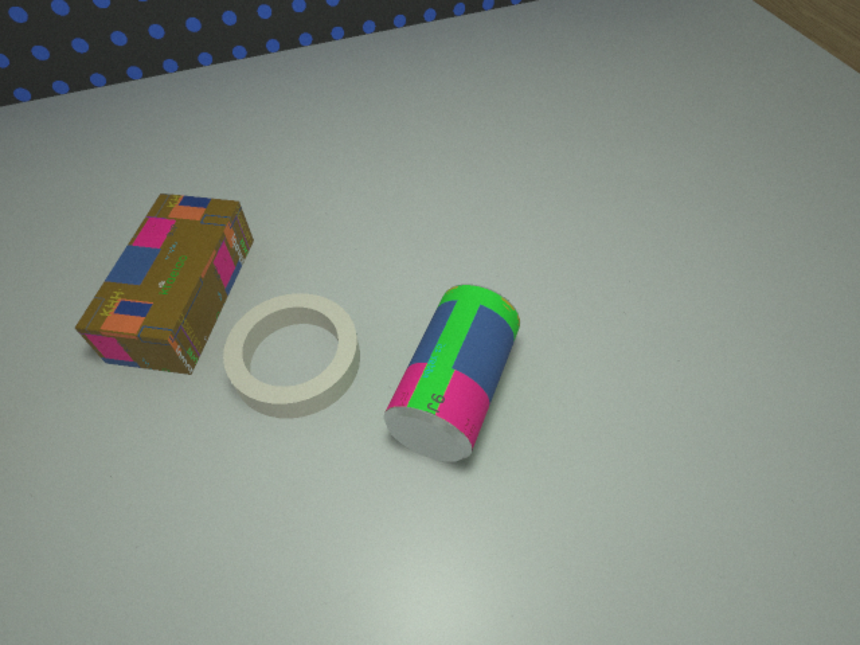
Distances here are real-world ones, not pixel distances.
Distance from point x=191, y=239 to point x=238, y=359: 11.9 cm
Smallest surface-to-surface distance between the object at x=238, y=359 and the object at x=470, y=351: 4.7 cm
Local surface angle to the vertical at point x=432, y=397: 89°
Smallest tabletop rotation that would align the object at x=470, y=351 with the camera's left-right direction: 68°
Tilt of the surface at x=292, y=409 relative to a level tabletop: 89°
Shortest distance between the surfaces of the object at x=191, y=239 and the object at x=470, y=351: 17.2 cm
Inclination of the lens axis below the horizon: 54°
